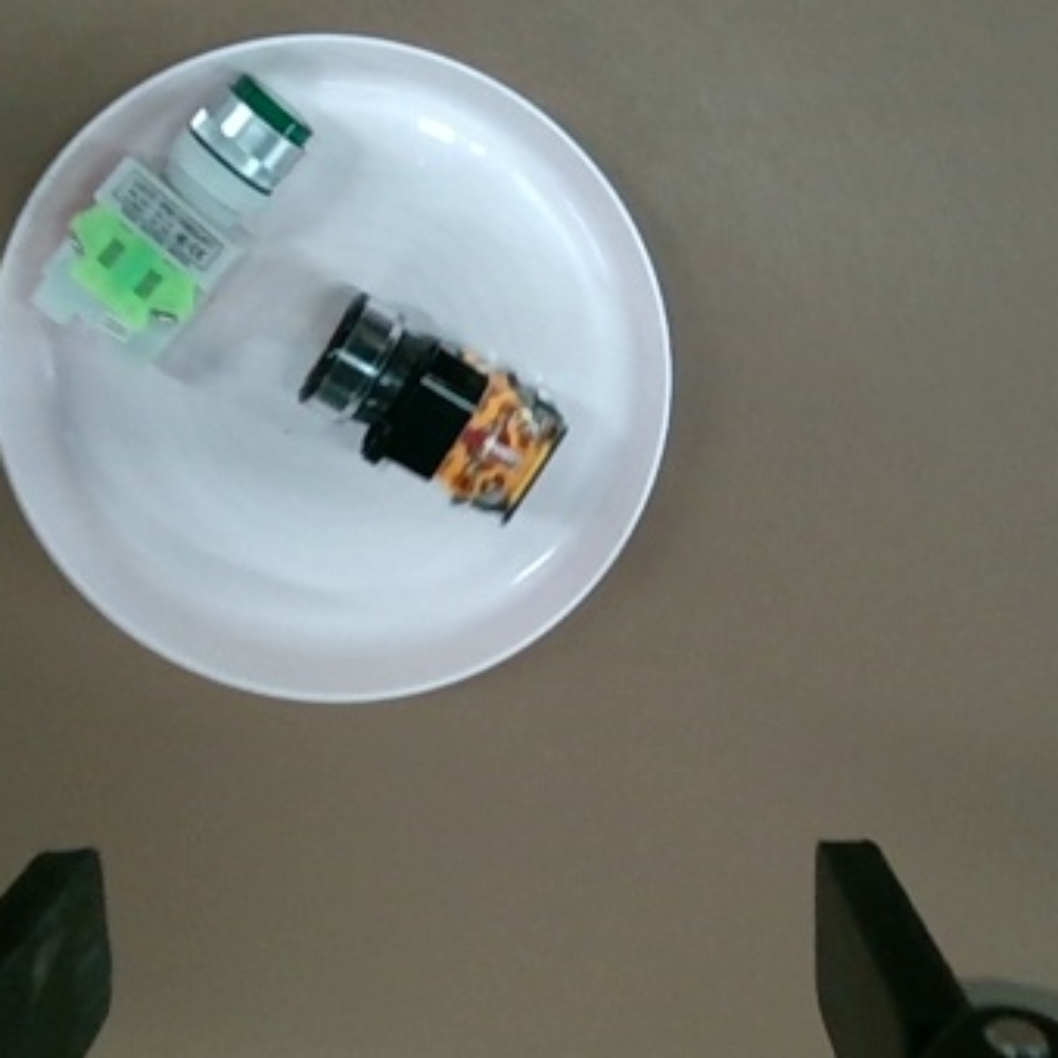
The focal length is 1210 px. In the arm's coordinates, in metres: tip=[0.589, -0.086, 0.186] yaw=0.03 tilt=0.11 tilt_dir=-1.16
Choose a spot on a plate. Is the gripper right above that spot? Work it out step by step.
Plate: at (210, 508)
Spot straight below the gripper: (466, 512)
Offset right in the image ≈ -0.074 m
Offset up in the image ≈ -0.005 m
Image right, in the arm's axes = (cos(yaw), sin(yaw)) = (cos(0.03), sin(0.03)) = (1.000, 0.030)
Image up, in the arm's axes = (-sin(yaw), cos(yaw)) = (-0.030, 1.000)
Move = offset right * image right + offset up * image up = -0.074 * (1.000, 0.030) + (-0.005) * (-0.030, 1.000) = (-0.074, -0.007) m
Goal = tip + move = (0.589, -0.086) + (-0.074, -0.007) = (0.515, -0.093) m
Length of the move = sqrt((-0.074)^2 + (-0.007)^2) = 0.074 m
Lined up (within 0.02 m)? 0.074 >= 0.02, so no
